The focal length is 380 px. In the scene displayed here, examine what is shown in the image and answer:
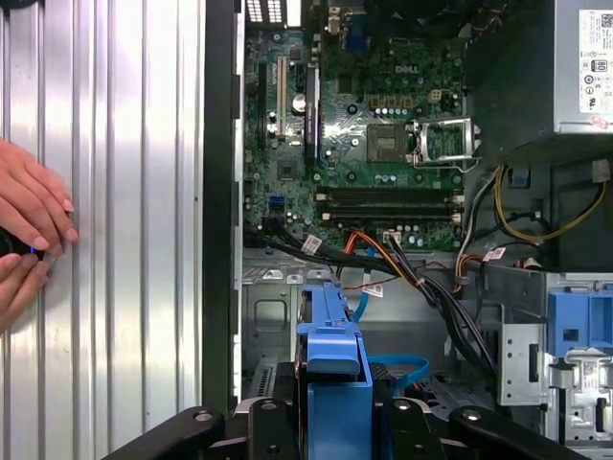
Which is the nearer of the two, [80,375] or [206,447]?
[206,447]

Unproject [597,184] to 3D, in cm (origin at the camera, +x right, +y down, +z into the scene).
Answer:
(28.1, -4.8, 36.0)

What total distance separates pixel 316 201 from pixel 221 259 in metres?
0.17

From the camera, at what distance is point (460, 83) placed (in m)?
0.42

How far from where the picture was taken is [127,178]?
17.24 inches

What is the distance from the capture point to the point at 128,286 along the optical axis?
0.44m

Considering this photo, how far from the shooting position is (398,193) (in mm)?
416

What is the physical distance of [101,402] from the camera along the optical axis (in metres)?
0.43

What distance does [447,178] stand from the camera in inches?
16.61

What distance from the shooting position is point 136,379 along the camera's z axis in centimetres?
43.6

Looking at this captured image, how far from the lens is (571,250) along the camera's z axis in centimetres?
39.2

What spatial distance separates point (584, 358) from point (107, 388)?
47.0 cm

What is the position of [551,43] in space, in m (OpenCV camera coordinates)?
(0.188, -0.145, 0.287)

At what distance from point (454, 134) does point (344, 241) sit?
17.2 centimetres

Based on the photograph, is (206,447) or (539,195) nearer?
(206,447)

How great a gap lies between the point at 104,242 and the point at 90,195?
57 millimetres

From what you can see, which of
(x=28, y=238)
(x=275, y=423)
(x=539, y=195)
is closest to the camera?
(x=275, y=423)

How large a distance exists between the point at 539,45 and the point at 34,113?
20.41 inches

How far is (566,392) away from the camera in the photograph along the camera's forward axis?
278mm

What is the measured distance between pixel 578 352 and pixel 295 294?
10.38 inches

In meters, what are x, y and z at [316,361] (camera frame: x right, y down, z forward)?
(0.004, 0.043, 0.128)

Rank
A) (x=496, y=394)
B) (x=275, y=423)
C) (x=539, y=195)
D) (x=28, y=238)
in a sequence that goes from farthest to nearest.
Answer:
1. (x=539, y=195)
2. (x=28, y=238)
3. (x=496, y=394)
4. (x=275, y=423)

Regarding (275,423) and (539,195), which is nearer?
(275,423)
